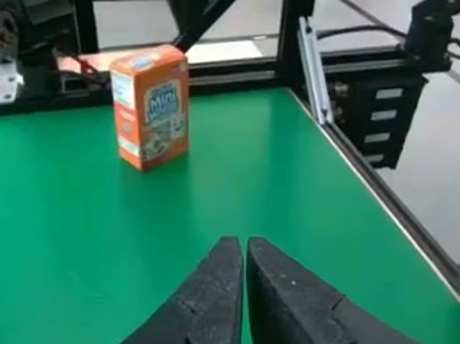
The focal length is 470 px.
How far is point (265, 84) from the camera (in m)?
0.705
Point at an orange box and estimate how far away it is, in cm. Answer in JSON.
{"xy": [149, 77], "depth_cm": 47.9}
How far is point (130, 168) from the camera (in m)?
0.545
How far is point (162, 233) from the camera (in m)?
0.462
